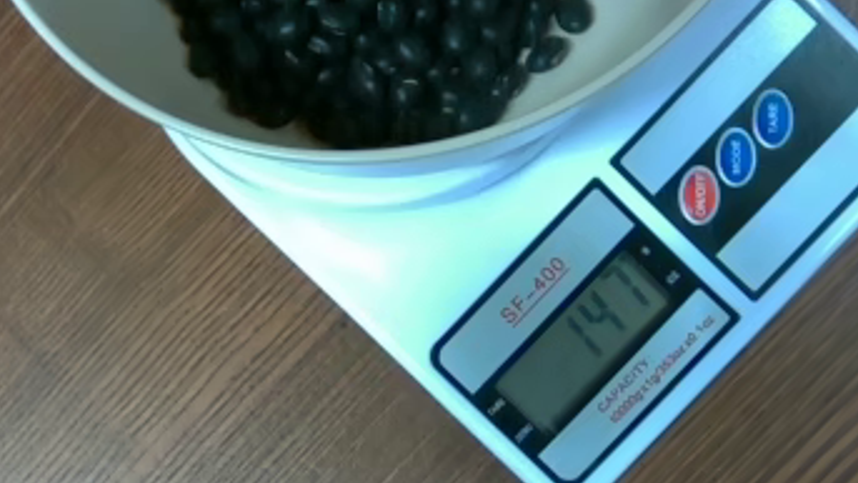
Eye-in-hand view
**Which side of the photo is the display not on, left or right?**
Left

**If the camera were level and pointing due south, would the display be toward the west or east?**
West

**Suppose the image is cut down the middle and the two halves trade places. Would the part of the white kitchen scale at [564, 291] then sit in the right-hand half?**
No

